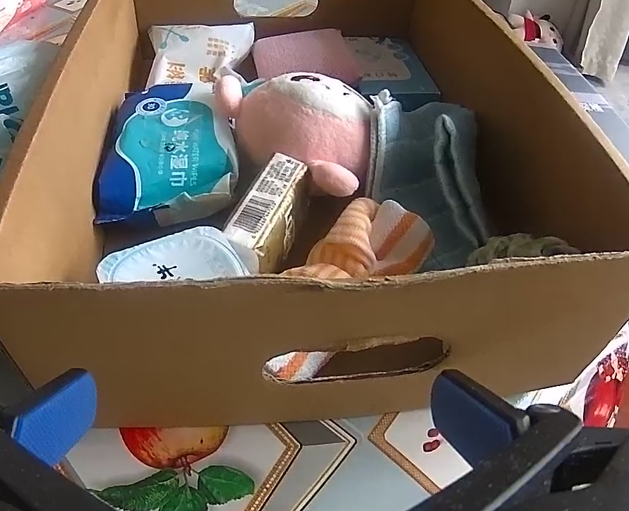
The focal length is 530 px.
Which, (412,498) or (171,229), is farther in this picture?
(171,229)

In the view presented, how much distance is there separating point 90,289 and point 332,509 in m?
0.161

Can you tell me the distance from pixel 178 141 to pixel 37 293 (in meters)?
0.180

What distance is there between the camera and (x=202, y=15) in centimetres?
46.1

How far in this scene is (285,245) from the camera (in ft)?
0.964

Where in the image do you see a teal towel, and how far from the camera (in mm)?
(437, 181), 327 mm

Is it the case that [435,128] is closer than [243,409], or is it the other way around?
[243,409]

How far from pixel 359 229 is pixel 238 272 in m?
0.075

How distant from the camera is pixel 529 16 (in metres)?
1.520

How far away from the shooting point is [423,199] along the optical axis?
32.5 centimetres

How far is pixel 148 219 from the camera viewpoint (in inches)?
12.17

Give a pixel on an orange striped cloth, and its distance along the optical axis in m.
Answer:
(366, 243), 0.277 m

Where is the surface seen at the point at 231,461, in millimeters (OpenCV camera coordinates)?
(-40, 102, 245)

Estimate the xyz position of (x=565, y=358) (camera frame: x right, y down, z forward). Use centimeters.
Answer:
(13.4, 5.4, 25.5)

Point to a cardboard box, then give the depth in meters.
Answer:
(395,307), 0.189 meters

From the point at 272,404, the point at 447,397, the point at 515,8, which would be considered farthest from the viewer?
the point at 515,8

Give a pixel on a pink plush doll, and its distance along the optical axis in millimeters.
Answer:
[311,131], 307 millimeters

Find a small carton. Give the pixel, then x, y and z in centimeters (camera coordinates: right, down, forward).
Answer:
(269, 215), at (-2.3, -2.1, 27.4)

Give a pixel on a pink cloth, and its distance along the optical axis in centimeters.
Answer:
(303, 56), 43.6 centimeters

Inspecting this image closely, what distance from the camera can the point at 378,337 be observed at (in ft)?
0.666

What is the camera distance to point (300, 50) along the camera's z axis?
446 mm

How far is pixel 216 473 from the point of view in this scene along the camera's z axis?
0.785 feet

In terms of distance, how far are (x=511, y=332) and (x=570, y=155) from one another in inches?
4.66
